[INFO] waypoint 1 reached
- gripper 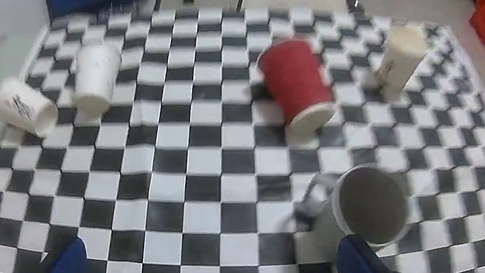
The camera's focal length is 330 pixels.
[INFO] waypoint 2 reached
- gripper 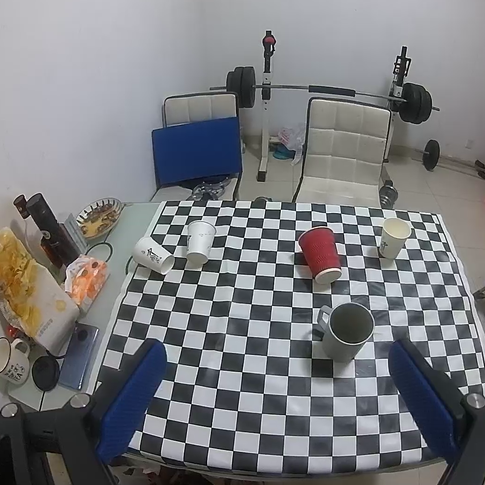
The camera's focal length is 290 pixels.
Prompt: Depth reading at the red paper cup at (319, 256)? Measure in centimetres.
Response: 60.8 cm

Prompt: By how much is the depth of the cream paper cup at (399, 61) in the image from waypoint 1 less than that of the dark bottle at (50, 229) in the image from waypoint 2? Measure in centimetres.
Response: 8.8 cm

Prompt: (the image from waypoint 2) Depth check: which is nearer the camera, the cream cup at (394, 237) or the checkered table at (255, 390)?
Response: the checkered table

